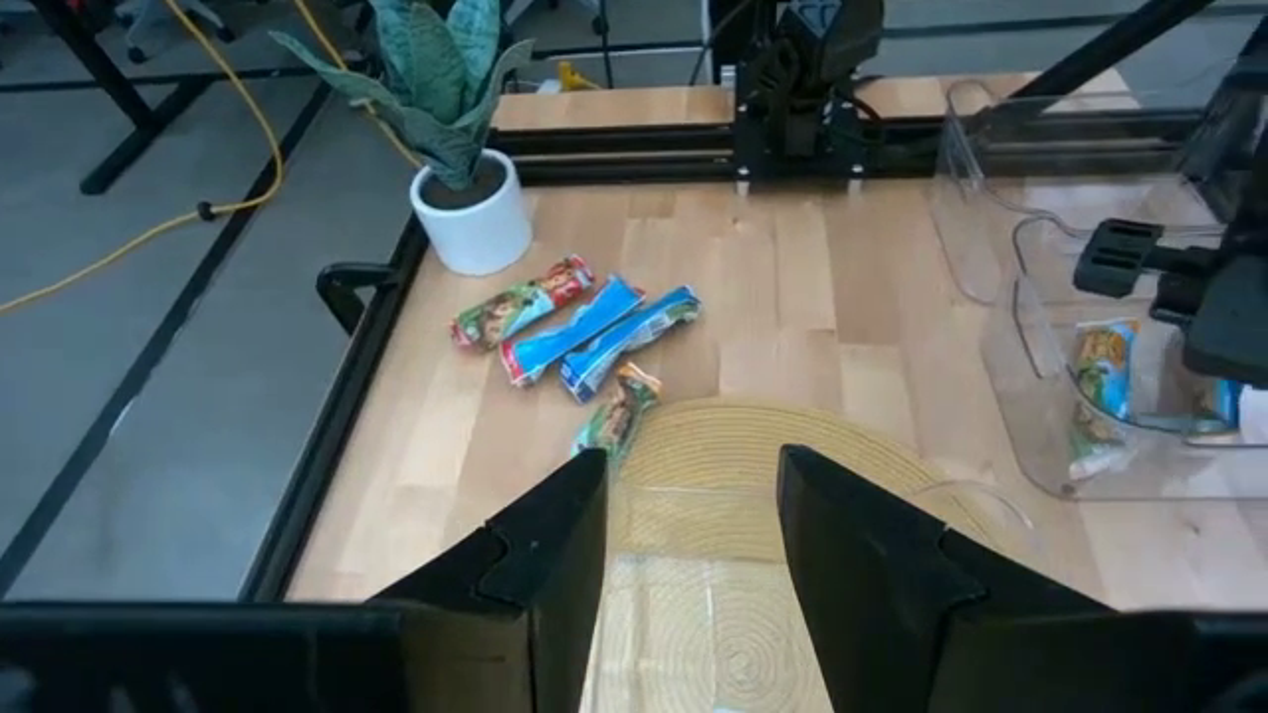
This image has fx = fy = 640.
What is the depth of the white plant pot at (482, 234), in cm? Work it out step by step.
True span ≈ 9.0 cm
Opposite edges: (426, 230), (522, 201)
Span in pixels = √((522 - 426)² + (230 - 201)²) = 100 px
Distance from the camera = focal length · true span / span in pixels = 640 · 9.0 / 100 = 57.6 cm
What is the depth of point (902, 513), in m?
0.077
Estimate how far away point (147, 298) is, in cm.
199.6
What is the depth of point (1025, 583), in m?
0.061
